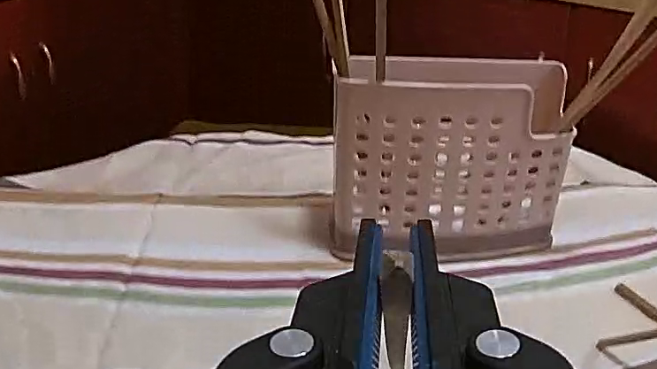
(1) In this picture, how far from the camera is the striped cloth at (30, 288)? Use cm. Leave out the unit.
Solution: 32.1
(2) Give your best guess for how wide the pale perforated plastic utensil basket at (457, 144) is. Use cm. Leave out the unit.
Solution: 17.9
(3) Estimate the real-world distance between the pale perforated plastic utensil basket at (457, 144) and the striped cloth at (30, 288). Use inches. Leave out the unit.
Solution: 13.3
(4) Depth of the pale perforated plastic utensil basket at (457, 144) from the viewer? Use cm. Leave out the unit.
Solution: 38.4
